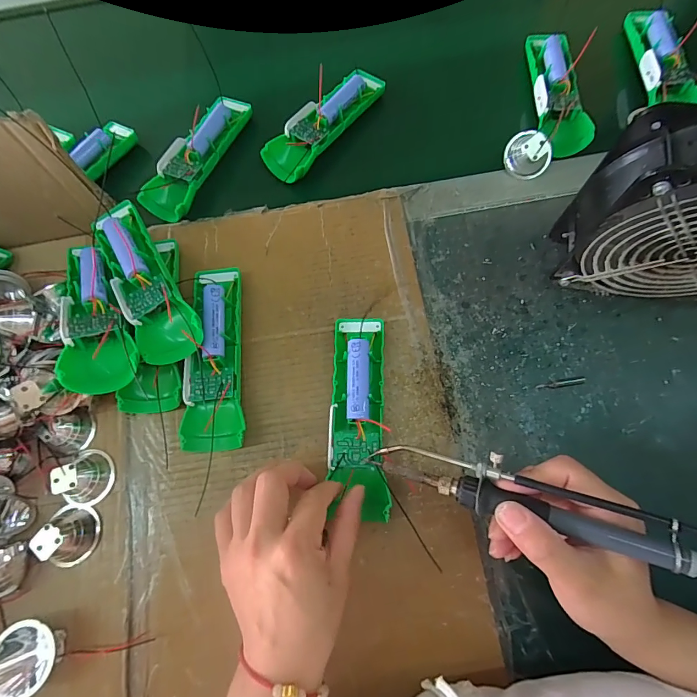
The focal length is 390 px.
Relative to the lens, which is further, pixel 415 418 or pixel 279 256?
pixel 279 256

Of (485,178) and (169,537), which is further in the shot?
(485,178)

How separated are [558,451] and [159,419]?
336 millimetres

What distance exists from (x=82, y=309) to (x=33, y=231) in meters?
0.129

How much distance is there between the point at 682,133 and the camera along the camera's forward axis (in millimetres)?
230

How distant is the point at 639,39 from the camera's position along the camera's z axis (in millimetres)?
379

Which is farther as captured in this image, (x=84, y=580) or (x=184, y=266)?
(x=184, y=266)

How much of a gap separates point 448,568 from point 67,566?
28.7 cm

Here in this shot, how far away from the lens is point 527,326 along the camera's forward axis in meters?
0.347

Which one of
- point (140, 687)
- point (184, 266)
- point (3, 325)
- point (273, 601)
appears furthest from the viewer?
point (184, 266)

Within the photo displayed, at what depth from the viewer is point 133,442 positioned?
0.329m

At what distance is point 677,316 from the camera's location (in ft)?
1.086

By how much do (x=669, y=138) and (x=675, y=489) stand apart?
253 mm

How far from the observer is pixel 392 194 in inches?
14.91

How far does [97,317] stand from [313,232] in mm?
197

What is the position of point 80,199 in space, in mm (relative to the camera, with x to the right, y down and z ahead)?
(-234, -130, 340)

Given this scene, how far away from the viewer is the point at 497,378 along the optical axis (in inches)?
13.29

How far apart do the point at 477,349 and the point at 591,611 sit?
196 mm

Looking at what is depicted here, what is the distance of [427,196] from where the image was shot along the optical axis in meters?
0.381

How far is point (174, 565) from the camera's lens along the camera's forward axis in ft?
0.992

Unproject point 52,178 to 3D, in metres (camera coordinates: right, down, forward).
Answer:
(-0.242, -0.139, 0.319)

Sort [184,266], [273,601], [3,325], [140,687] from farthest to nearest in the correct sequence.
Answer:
[184,266]
[3,325]
[140,687]
[273,601]

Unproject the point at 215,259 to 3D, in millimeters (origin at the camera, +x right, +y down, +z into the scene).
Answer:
(-127, -85, 373)
